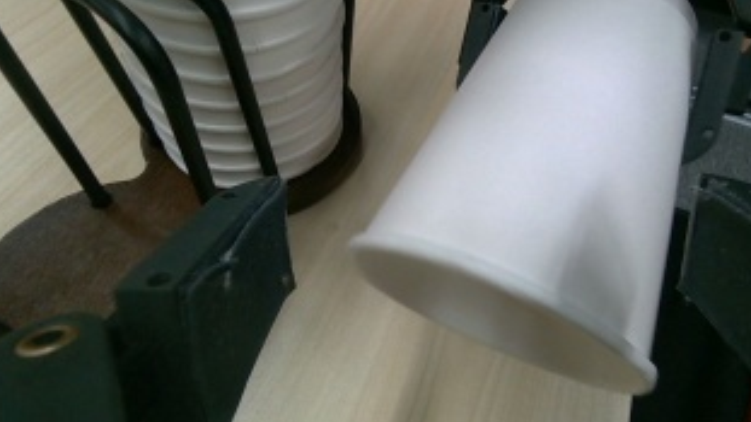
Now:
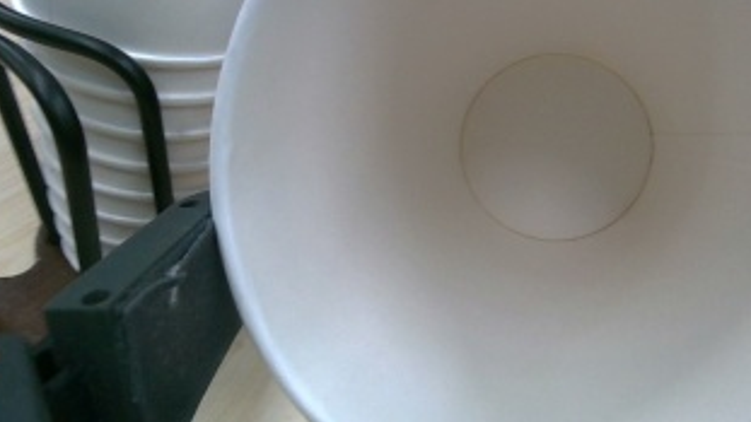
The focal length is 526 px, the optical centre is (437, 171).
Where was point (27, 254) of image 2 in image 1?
[138, 156]
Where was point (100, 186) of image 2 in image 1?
[191, 101]
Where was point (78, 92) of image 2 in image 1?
[153, 16]
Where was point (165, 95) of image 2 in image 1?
[236, 10]
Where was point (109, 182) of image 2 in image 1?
[198, 96]
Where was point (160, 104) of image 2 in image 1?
[233, 21]
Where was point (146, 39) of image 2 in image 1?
out of view
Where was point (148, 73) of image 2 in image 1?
out of view
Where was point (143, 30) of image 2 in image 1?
out of view
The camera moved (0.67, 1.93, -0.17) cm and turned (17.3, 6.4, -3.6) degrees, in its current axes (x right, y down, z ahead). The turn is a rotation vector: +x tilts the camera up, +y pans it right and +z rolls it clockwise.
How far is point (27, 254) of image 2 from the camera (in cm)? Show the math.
Match in image 1: (138, 156)
Lens distortion: small
Without the rotation = (138, 156) rotated by (-17.3, -6.4, 3.6) degrees = (39, 300)
Disparity in y = 300 − 254 = 46 px
Pixels from centre = 300 − 171 = 129 px
Depth = (focal length × move down − pixels from centre × move ahead) ÷ disparity = (526 × 1.93 − 129 × (-0.17)) ÷ 46 = (1015.18 − (-21.93)) ÷ 46 = 1037.11 ÷ 46 = 22.5 cm
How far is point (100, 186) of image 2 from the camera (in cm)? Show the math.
Match in image 1: (191, 101)
Lens distortion: small
Without the rotation = (191, 101) rotated by (-17.3, -6.4, 3.6) degrees = (115, 243)
Disparity in y = 243 − 186 = 57 px
Pixels from centre = 243 − 171 = 72 px
Depth = (focal length × move down − pixels from centre × move ahead) ÷ disparity = (526 × 1.93 − 72 × (-0.17)) ÷ 57 = (1015.18 − (-12.24)) ÷ 57 = 1027.42 ÷ 57 = 18.0 cm
